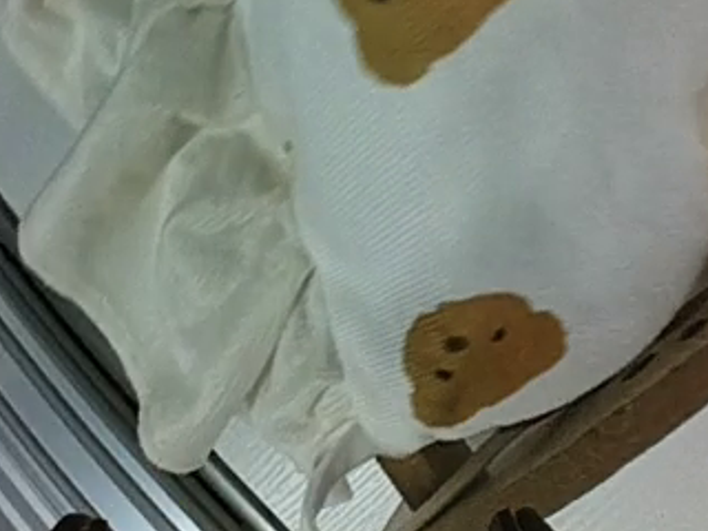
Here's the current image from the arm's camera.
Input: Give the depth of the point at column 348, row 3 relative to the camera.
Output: I'd estimate 14.1 cm.
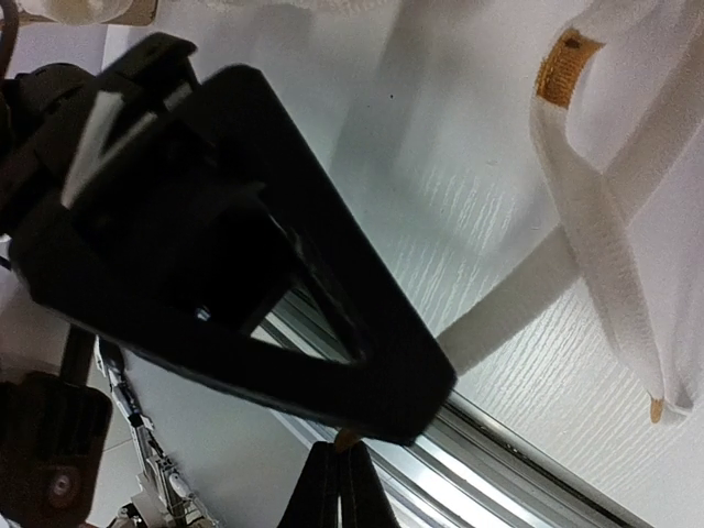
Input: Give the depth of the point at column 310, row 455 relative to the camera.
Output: I'd estimate 8.2 cm.
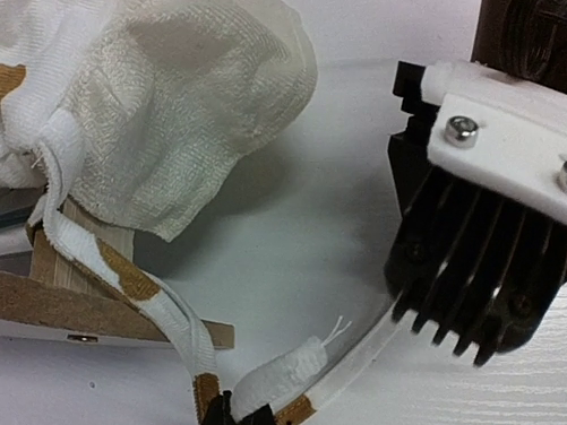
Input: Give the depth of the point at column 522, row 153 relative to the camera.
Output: I'd estimate 6.6 cm.
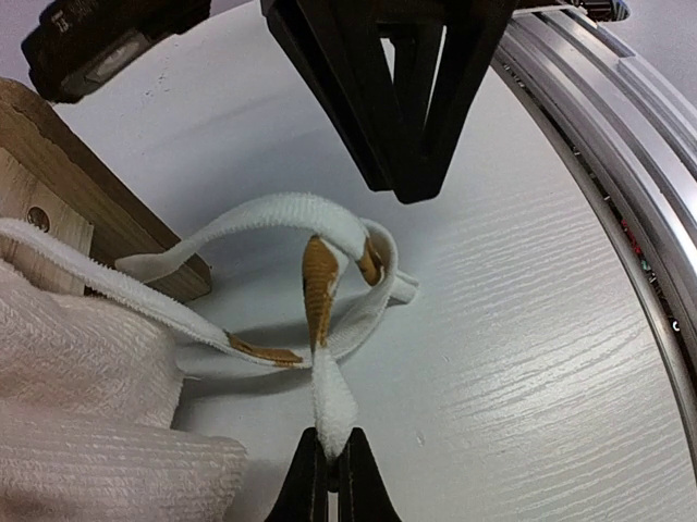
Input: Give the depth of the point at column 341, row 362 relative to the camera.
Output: I'd estimate 15.1 cm.
